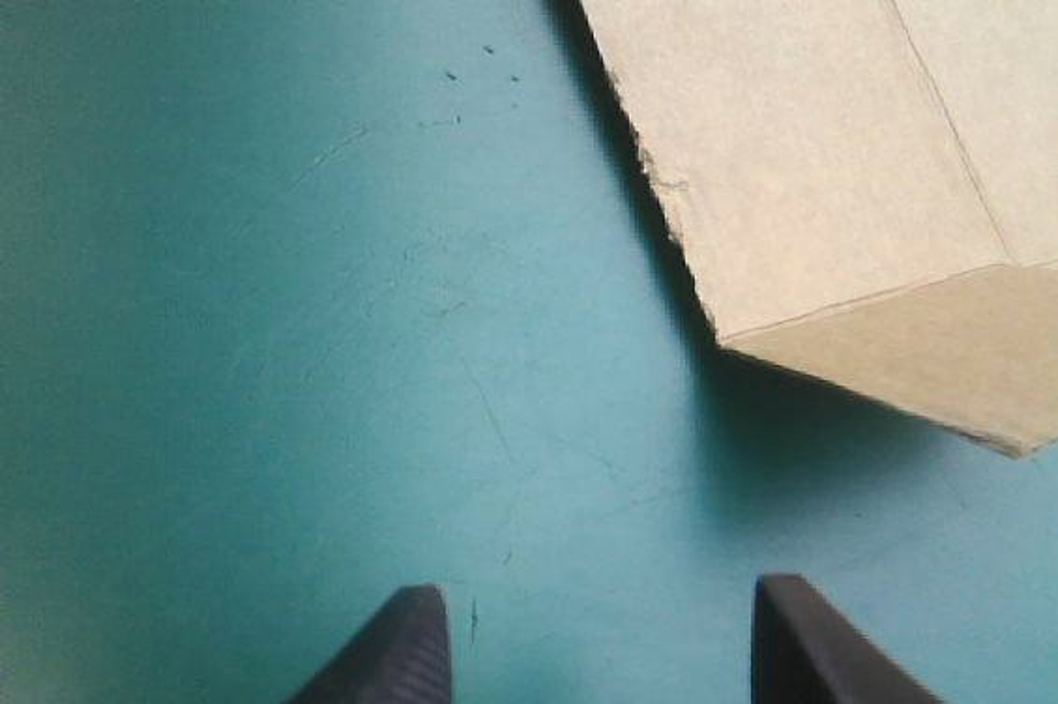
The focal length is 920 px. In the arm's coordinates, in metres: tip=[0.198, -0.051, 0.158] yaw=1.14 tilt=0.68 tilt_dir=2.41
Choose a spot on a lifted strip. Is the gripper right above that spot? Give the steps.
Lifted strip: at (974, 345)
Going straight down, the gripper lands at: (504, 662)
Gap right in the image ~ 0.094 m
Gap up in the image ~ 0.062 m
Image right, in the arm's axes = (cos(yaw), sin(yaw)) = (cos(1.14), sin(1.14)) = (0.418, 0.909)
Image up, in the arm's axes = (-sin(yaw), cos(yaw)) = (-0.909, 0.418)
Move = gap right * image right + gap up * image up = 0.094 * (0.418, 0.909) + 0.062 * (-0.909, 0.418) = (-0.017, 0.111) m
Goal = tip + move = (0.198, -0.051) + (-0.017, 0.111) = (0.181, 0.060) m
Distance to move = sqrt((-0.017)**2 + 0.111**2) = 0.112 m
Lined up (within 0.02 m)? 0.112 >= 0.02, so no
